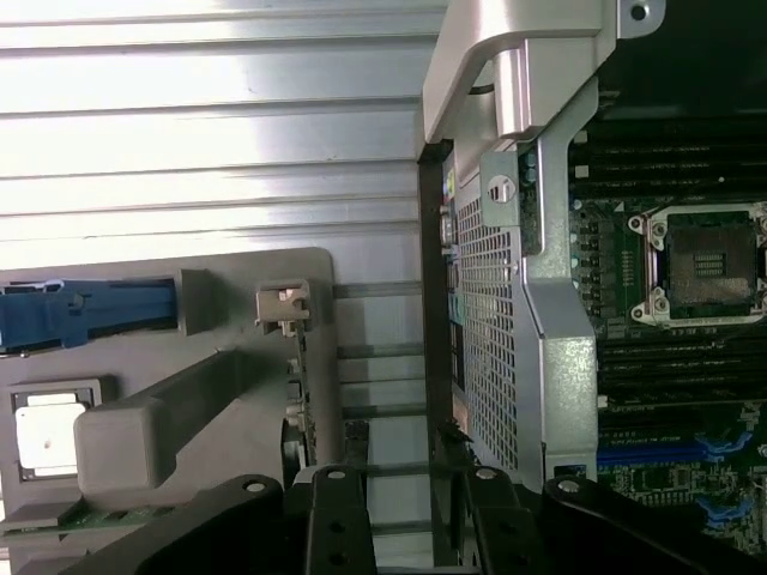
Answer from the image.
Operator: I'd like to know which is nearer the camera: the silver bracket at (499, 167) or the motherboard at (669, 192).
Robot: It looks like the silver bracket is nearer.
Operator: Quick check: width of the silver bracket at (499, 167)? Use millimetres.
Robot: roughly 12 millimetres
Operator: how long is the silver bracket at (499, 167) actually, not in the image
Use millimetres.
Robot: I make the silver bracket at (499, 167) about 24 millimetres.
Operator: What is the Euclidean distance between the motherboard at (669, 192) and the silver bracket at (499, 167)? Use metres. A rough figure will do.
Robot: That's roughly 0.20 metres.
